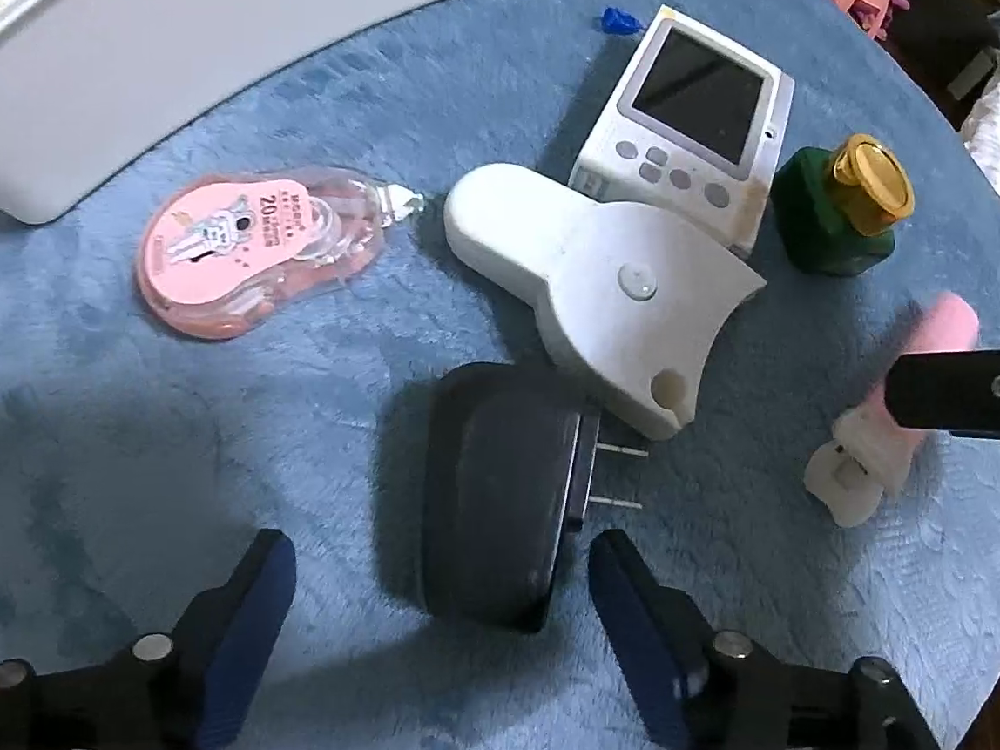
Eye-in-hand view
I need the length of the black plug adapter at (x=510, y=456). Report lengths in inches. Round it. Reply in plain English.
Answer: Maybe 2 inches.
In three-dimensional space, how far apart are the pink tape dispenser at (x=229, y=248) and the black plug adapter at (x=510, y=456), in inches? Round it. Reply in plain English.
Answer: Just about 3 inches.
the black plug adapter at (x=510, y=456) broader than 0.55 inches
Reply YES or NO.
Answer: YES
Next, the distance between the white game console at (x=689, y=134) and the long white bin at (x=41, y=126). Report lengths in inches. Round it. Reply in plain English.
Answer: 7 inches
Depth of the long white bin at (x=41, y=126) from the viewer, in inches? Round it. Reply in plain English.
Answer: Maybe 4 inches.
